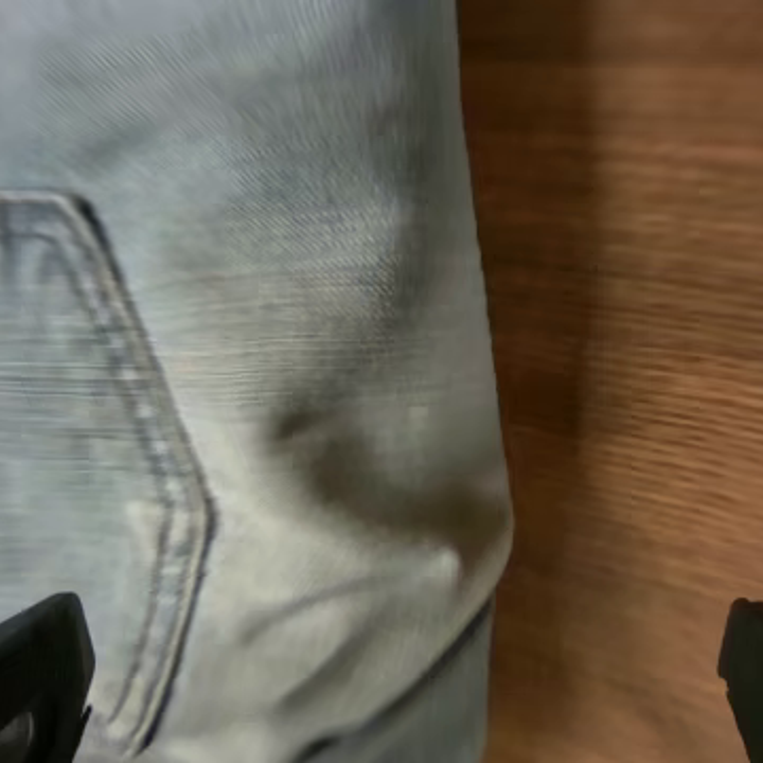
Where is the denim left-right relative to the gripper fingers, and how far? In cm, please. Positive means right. -5.5
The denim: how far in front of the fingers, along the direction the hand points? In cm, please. 4.4
